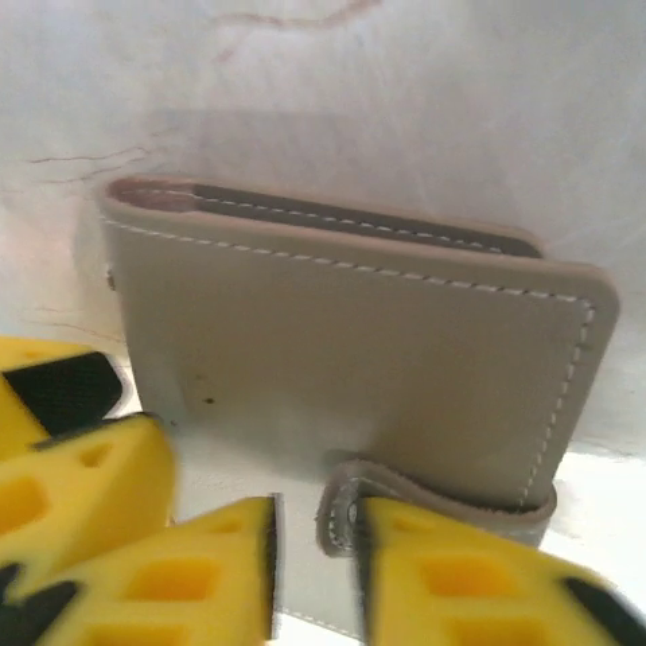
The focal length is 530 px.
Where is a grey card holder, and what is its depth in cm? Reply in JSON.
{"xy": [331, 353], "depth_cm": 8.2}
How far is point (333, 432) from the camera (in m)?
0.09
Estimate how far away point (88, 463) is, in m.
0.09
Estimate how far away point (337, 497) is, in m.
0.09
